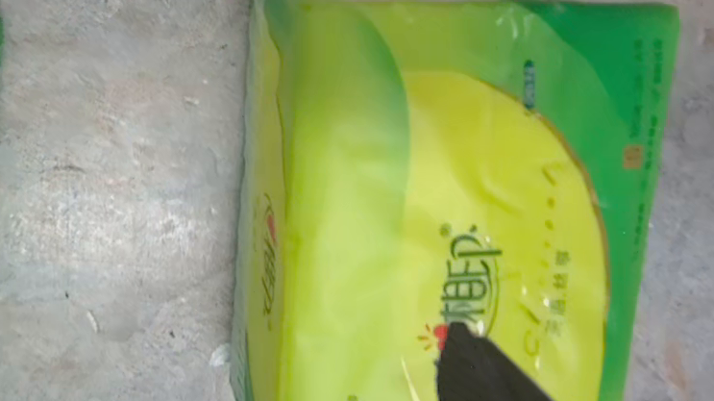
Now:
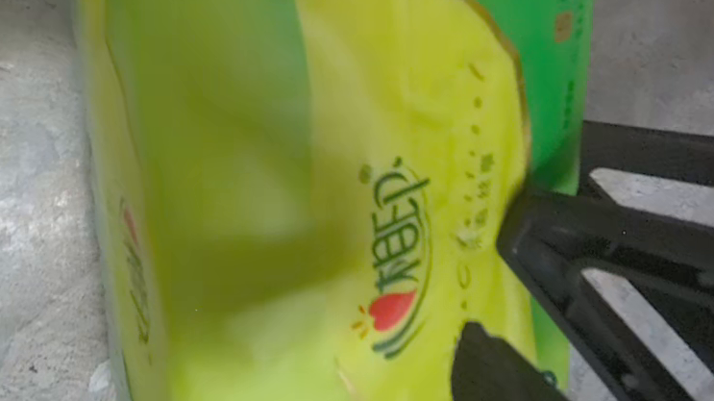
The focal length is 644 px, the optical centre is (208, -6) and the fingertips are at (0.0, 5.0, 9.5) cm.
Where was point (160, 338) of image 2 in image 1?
[279, 311]
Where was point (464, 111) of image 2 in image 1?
[538, 206]
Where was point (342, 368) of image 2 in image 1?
[407, 369]
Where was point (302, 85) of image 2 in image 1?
[404, 156]
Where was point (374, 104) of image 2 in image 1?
[458, 182]
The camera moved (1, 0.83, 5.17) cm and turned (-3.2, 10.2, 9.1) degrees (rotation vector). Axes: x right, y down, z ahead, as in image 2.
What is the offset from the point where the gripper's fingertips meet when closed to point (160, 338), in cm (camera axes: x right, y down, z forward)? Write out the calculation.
Same point in image 1: (279, 311)
Lens distortion: small
With the camera's turn undone = (279, 311) rotated by (3.2, -10.2, -9.1) degrees = (209, 259)
Shift in y = 259 - 338 = -79 px
Pixels from centre = 259 - (-6) = 265 px
Depth = (focal length × move down - pixels from centre × move ahead) / shift = (644 × 0.83 - 265 × 5.17) / (-79) = (534.52 - 1370.05) / (-79) = -835.53 / (-79) = 10.6 cm
Right of the camera ≈ -0.8 cm
Down from the camera ≈ 5.3 cm
From the fingertips = (right, down, depth) - fingertips = (-0.8, 5.3, 10.6) - (0.0, 5.0, 9.5) = (-0.8, 0.3, 1.1) cm
Is that point where the fingertips would close? maybe
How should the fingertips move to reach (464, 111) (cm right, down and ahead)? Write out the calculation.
Same point in image 1: (538, 206)
Lens distortion: small
With the camera's turn undone = (538, 206) rotated by (3.2, -10.2, -9.1) degrees = (424, 112)
Shift in x = 424 - 464 = -40 px
Pixels from centre = 424 - 208 = 216 px
Depth = (focal length × move right - pixels from centre × move ahead) / shift = (644 × 1 - 216 × 5.17) / (-40) = (644 - 1116.72) / (-40) = -472.72 / (-40) = 11.8 cm
Right of the camera ≈ 4.7 cm
Down from the camera ≈ 2.0 cm
From the fingertips = (right, down, depth) - fingertips = (4.7, 2.0, 11.8) - (0.0, 5.0, 9.5) = (4.7, -3.0, 2.3) cm
Is that point where the fingertips would close? no
